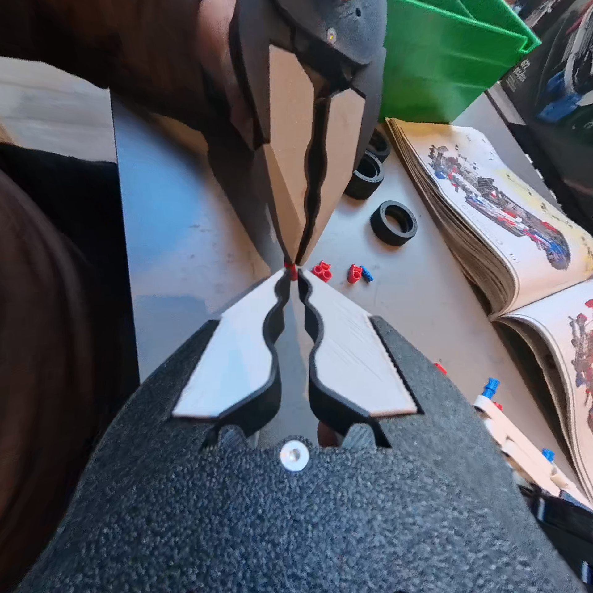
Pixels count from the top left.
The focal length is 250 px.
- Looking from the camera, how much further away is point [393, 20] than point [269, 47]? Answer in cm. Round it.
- 8 centimeters
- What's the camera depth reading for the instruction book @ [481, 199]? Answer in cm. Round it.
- 28 centimeters
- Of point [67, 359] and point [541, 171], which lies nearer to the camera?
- point [67, 359]
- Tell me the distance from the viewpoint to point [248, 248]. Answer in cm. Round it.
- 18 centimeters
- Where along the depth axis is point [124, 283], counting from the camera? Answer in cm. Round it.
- 24 centimeters
